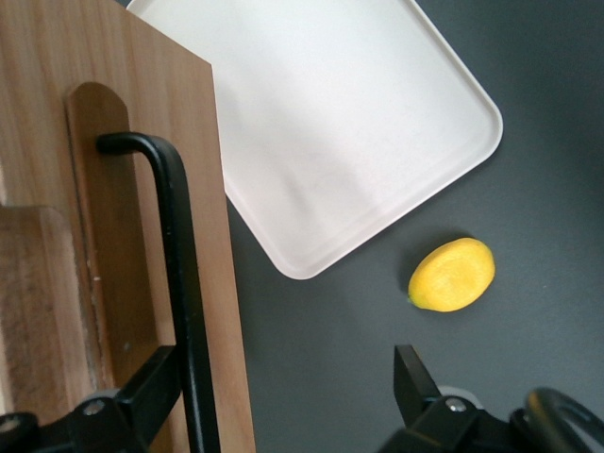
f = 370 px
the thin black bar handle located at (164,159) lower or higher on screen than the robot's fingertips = higher
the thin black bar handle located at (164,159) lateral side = left
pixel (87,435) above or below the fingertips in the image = below
